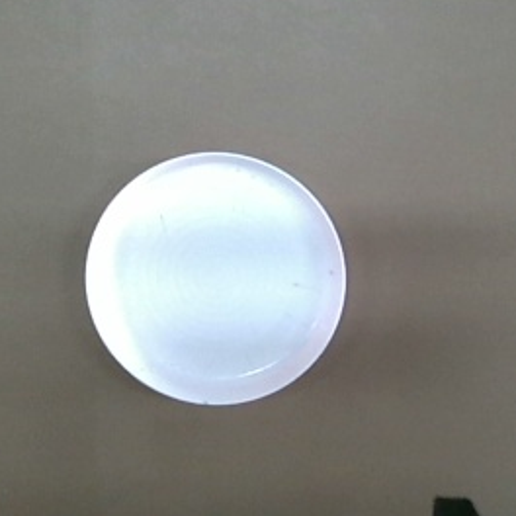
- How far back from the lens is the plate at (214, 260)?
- About 55.2 cm
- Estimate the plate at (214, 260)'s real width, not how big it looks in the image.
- About 18.5 cm
